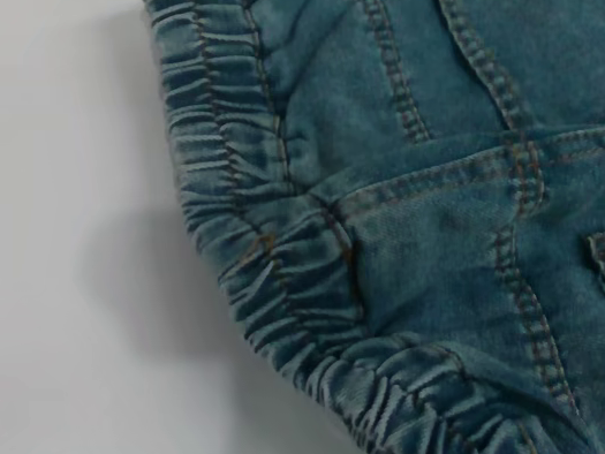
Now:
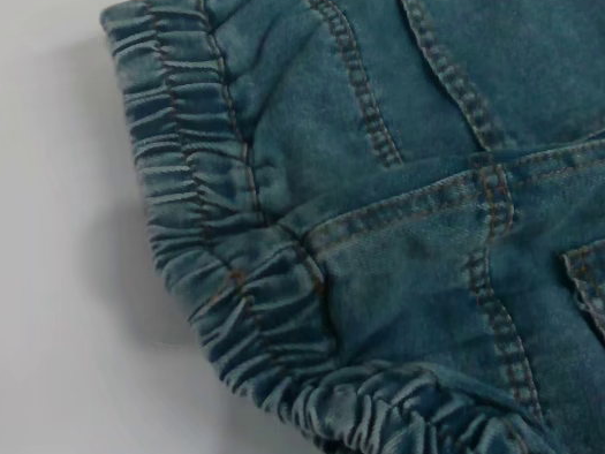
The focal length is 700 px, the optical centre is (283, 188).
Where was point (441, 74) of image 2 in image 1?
[472, 58]
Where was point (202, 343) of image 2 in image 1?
[230, 303]
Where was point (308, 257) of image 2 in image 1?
[336, 223]
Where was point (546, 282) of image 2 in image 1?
[571, 264]
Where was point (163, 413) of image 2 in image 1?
[190, 372]
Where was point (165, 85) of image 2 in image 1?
[201, 57]
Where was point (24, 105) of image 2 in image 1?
[62, 71]
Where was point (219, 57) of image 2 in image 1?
[254, 31]
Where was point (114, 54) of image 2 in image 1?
[153, 24]
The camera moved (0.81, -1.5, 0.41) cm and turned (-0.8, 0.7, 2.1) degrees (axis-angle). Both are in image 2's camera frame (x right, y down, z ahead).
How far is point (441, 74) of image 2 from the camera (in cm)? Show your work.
Match in image 1: (472, 58)
Lens distortion: small
Corrected for the turn = (472, 58) rotated by (0.8, -0.7, -2.1) degrees = (458, 42)
Disparity in y = 42 - 74 = -32 px
Pixels from centre = 42 - 188 = -146 px
Depth = (focal length * move down - pixels from centre * move ahead) / disparity = (700 * (-1.5) - (-146) * 0.41) / (-32) = (-1050 - (-59.86)) / (-32) = -990.14 / (-32) = 30.9 cm
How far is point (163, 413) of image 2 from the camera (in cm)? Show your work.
Match in image 1: (190, 372)
Lens distortion: small
Corrected for the turn = (190, 372) rotated by (0.8, -0.7, -2.1) degrees = (188, 365)
Disparity in y = 365 - 413 = -48 px
Pixels from centre = 365 - 188 = 177 px
Depth = (focal length * move down - pixels from centre * move ahead) / disparity = (700 * (-1.5) - 177 * 0.41) / (-48) = (-1050 - 72.57) / (-48) = -1122.57 / (-48) = 23.4 cm
